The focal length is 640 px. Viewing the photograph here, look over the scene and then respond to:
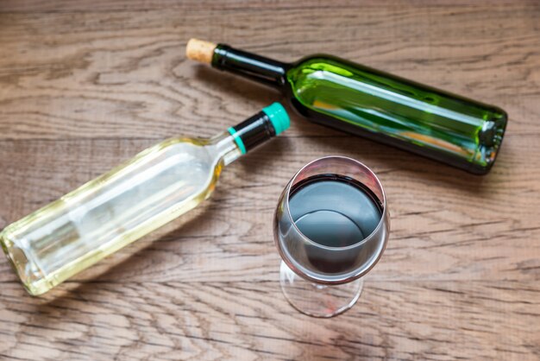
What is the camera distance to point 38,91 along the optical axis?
1.03 meters

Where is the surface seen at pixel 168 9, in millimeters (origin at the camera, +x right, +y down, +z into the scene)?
(-165, -279, 1050)

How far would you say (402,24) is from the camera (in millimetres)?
1023

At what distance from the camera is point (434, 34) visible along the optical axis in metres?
1.02

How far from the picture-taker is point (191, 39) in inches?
39.2

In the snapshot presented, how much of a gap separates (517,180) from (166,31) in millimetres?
595

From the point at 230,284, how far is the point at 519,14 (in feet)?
2.03

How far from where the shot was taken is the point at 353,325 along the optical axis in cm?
92

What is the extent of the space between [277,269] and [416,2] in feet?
1.58

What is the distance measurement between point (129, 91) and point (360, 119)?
367 millimetres

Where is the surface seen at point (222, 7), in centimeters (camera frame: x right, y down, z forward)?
(-8, -28, 104)

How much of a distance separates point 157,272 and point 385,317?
337 millimetres

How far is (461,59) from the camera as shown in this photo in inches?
39.6

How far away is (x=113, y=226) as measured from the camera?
920 millimetres

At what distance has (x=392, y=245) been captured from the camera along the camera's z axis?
94 cm

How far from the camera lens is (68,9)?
105 centimetres

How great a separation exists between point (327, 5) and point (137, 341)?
60 centimetres

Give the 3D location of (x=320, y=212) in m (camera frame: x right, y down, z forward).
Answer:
(0.06, 0.04, 0.77)
